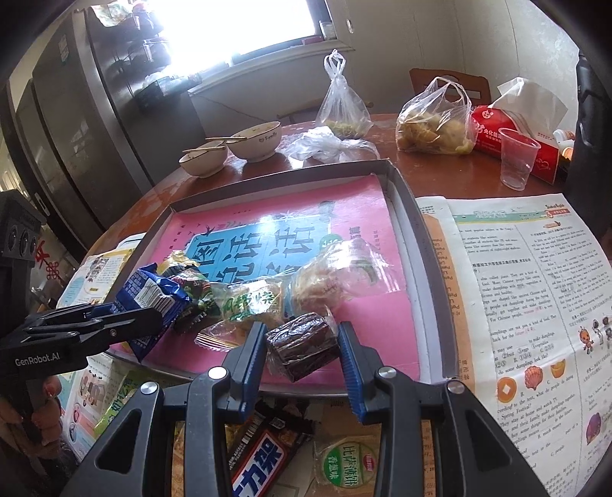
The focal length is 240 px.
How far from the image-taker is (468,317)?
0.438 ft

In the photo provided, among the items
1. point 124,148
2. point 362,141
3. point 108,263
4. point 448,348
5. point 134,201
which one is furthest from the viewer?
point 134,201

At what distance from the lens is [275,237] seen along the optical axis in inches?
8.81

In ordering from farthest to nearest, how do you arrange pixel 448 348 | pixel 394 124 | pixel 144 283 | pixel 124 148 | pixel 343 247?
pixel 124 148
pixel 394 124
pixel 144 283
pixel 343 247
pixel 448 348

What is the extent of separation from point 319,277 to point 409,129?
1.055ft

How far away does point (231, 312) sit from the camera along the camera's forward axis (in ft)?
0.440

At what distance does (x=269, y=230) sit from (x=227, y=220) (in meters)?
0.073

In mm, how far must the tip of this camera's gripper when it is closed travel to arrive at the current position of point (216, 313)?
77

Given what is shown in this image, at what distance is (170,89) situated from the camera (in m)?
0.641

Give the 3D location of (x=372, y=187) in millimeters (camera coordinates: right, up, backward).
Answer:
(72, 83, -228)

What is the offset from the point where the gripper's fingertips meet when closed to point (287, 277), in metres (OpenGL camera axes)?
(-0.011, 0.030, -0.012)

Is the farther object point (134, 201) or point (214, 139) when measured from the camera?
point (134, 201)

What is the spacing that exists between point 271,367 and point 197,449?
74 mm

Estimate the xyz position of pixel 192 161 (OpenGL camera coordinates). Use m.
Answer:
(-0.220, 0.210, -0.396)

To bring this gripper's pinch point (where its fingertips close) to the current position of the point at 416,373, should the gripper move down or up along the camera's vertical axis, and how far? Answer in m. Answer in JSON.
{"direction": "down", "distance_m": 0.023}

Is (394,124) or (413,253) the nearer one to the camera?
(413,253)

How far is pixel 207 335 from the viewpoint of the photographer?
13.9 cm

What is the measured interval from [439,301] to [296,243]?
133 millimetres

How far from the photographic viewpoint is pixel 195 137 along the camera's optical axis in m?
1.053

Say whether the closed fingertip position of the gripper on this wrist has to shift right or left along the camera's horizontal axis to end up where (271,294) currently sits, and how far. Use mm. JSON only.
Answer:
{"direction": "left", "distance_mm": 20}

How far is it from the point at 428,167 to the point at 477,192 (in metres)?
0.087

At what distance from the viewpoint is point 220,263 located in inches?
8.65

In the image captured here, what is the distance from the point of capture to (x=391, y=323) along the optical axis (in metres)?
0.137

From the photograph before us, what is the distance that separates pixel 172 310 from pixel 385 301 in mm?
150

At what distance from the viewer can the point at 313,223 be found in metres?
0.224

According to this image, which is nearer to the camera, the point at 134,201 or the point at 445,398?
the point at 445,398

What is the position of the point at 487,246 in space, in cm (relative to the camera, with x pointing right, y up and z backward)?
(16.8, 1.9, -16.6)
